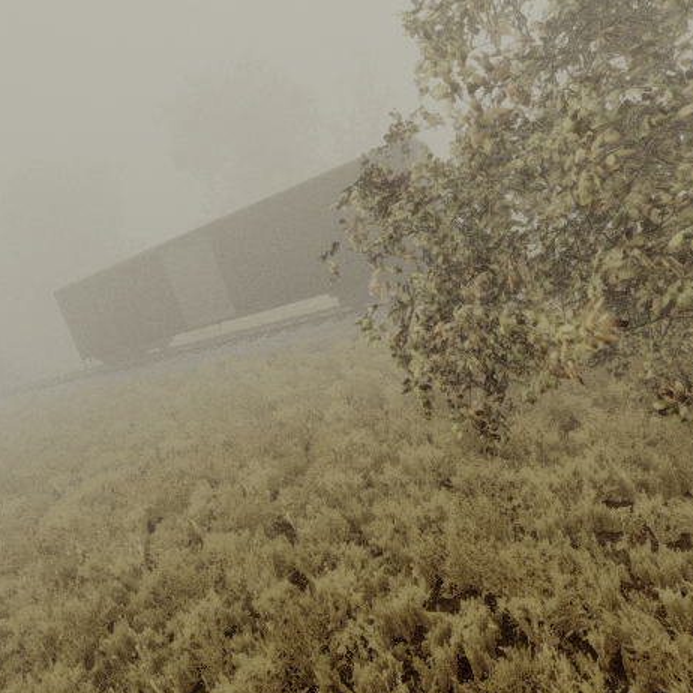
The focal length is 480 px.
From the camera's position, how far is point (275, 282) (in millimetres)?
17104

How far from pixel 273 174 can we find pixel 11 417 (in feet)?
72.0

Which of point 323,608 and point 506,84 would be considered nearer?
point 323,608

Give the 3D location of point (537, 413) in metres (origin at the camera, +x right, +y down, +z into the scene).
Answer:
(2.71, 0.94, 7.21)

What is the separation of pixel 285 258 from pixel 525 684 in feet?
47.7

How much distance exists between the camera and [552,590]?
4169mm

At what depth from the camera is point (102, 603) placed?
5.93m

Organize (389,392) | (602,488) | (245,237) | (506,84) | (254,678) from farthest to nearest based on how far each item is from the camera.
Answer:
(245,237) → (389,392) → (602,488) → (506,84) → (254,678)

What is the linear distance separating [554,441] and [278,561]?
3640mm

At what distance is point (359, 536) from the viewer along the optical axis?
618 cm

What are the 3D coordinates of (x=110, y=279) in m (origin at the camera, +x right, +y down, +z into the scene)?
(-10.66, -3.03, 20.63)

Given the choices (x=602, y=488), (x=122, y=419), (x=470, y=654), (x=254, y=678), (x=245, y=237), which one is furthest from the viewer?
(x=245, y=237)

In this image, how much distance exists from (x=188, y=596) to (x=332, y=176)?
12.5 meters

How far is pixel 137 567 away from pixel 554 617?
17.6ft

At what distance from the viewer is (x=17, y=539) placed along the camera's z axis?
7.50 meters

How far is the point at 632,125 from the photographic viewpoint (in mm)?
5100

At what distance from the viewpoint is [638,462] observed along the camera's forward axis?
18.7 ft

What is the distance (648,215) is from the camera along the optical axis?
16.6ft

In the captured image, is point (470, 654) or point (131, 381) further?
point (131, 381)

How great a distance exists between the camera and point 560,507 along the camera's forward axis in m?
5.16

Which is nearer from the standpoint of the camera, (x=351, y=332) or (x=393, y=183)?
(x=393, y=183)
